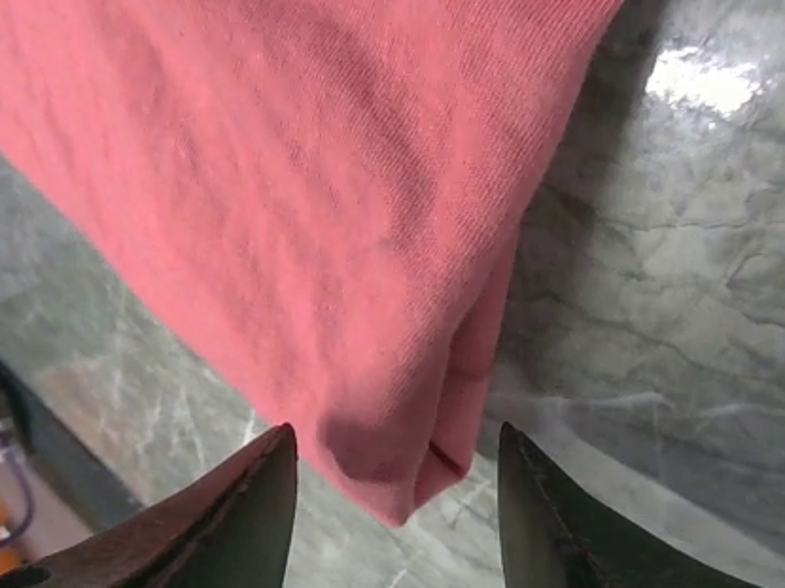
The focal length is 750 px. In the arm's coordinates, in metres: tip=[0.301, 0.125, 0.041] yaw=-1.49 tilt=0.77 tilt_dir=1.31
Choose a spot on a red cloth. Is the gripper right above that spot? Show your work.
Red cloth: at (296, 108)
Going straight down, the gripper lands at: (394, 444)
Offset right in the picture: about -0.025 m
Offset up in the picture: about 0.061 m
Picture right, in the arm's axes = (cos(yaw), sin(yaw)) = (cos(-1.49), sin(-1.49)) = (0.081, -0.997)
Picture up, in the arm's axes = (-sin(yaw), cos(yaw)) = (0.997, 0.081)
Move = offset right * picture right + offset up * picture up = -0.025 * (0.081, -0.997) + 0.061 * (0.997, 0.081) = (0.059, 0.030) m
Goal = tip + move = (0.301, 0.125) + (0.059, 0.030) = (0.360, 0.155) m
Length of the move = sqrt(0.059^2 + 0.030^2) = 0.066 m
Lined up (within 0.02 m)? 0.066 >= 0.02, so no
